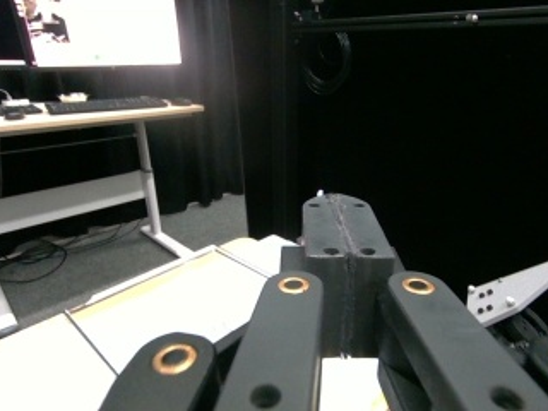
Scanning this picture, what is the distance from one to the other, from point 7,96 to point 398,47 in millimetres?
1504

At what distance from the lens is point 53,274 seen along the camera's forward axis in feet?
5.607

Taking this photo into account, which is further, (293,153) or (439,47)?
(293,153)

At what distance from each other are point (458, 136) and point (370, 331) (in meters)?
1.186

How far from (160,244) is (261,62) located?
3.509 feet

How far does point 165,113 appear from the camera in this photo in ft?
4.929

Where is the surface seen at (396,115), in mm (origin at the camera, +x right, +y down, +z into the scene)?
(423, -310, 1258)

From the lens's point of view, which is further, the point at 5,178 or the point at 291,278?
the point at 5,178

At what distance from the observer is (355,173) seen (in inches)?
57.22

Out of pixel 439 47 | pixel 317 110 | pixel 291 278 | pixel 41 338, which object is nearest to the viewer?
pixel 291 278

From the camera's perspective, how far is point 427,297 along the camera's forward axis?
68 mm

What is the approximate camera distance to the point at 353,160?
1.446m

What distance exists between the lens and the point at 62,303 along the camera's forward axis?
1518 mm

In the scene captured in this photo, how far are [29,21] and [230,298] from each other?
1500 millimetres

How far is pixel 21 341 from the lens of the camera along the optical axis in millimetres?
434

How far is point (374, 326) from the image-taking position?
0.279ft

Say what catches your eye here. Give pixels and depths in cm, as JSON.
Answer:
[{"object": "desk", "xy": [62, 117], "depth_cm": 133.0}]

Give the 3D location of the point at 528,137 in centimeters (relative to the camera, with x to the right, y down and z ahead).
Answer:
(69.2, -18.4, 96.5)
